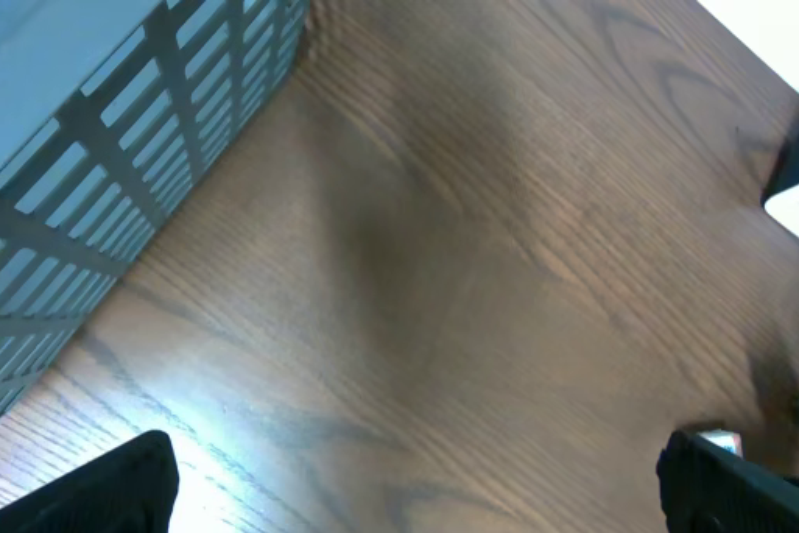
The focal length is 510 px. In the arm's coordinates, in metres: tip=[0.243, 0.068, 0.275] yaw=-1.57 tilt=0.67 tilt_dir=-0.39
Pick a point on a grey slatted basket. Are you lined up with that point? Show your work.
Grey slatted basket: at (16, 270)
Spot straight below the gripper: (296, 385)
Gap right in the picture ≈ -0.115 m
Gap up in the picture ≈ 0.049 m
Picture right, in the arm's axes = (cos(yaw), sin(yaw)) = (cos(-1.57), sin(-1.57)) = (0.001, -1.000)
Picture up, in the arm's axes = (-sin(yaw), cos(yaw)) = (1.000, 0.001)
Move = gap right × picture right + gap up × picture up = -0.115 × (0.001, -1.000) + 0.049 × (1.000, 0.001) = (0.049, 0.115) m
Target = tip + move = (0.243, 0.068) + (0.049, 0.115) = (0.292, 0.183) m
Length of the move = √(0.049² + 0.115²) = 0.125 m
Lined up (within 0.02 m)? 0.125 ≥ 0.02, so no
